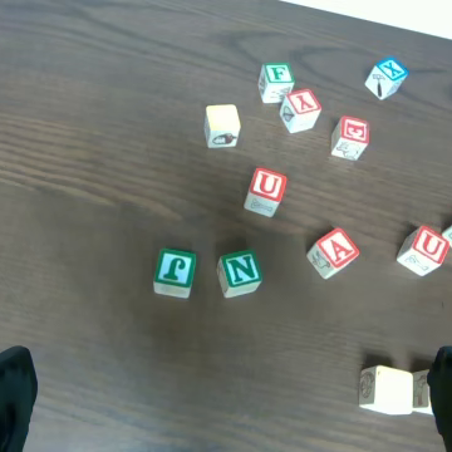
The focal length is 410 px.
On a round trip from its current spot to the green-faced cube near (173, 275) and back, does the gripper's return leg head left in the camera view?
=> no
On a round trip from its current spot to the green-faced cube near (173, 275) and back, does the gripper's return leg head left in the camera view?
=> no
